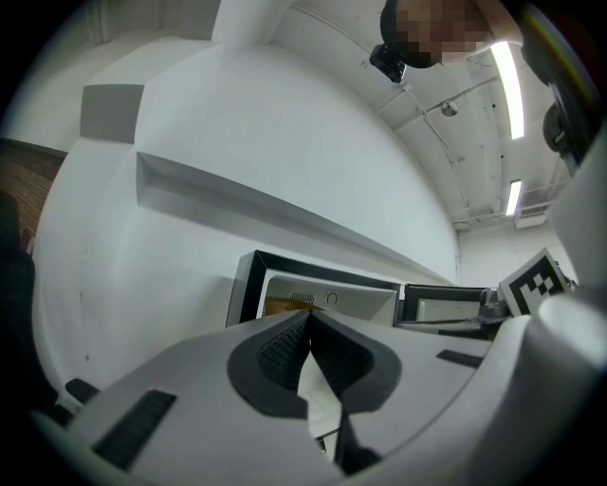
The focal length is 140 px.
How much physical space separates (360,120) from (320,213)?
109.0 cm

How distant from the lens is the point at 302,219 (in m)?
0.69

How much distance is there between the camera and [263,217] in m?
0.65

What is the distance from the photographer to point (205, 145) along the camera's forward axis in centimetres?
40.4

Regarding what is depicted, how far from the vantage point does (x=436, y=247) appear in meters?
1.55

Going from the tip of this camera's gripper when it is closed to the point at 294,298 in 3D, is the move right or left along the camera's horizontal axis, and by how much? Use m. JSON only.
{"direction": "left", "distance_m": 0.042}

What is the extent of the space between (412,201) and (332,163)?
3.465ft

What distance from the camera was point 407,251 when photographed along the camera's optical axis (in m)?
1.01

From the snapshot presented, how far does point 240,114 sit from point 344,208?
665 millimetres

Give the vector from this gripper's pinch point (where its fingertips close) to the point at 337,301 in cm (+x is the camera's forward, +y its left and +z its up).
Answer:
(39.4, -11.0, -17.0)

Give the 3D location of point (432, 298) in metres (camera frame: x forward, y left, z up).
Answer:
(0.288, -0.335, -0.150)

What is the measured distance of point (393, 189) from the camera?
3.334 feet

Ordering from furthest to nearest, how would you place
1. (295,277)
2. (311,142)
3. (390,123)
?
(390,123) → (311,142) → (295,277)

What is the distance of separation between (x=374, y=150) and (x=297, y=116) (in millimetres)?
690

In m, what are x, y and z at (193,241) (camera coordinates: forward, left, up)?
(0.490, 0.447, 0.000)

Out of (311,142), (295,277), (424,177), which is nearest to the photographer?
(295,277)

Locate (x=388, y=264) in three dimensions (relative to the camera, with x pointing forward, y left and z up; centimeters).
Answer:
(112.1, -71.1, -19.6)

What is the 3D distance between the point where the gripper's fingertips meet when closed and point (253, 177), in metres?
0.52

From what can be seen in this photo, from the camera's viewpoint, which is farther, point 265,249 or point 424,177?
point 424,177

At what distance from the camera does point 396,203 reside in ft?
3.32

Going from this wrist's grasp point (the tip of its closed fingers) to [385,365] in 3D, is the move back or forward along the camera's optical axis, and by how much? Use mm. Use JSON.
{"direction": "back", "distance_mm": 66}

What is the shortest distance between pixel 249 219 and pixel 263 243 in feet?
0.41

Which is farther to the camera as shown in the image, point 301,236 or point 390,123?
point 390,123

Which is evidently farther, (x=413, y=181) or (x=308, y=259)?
(x=413, y=181)

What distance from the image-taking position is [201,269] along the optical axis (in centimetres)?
49.3

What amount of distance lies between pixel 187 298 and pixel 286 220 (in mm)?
561

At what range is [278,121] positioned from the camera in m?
0.57
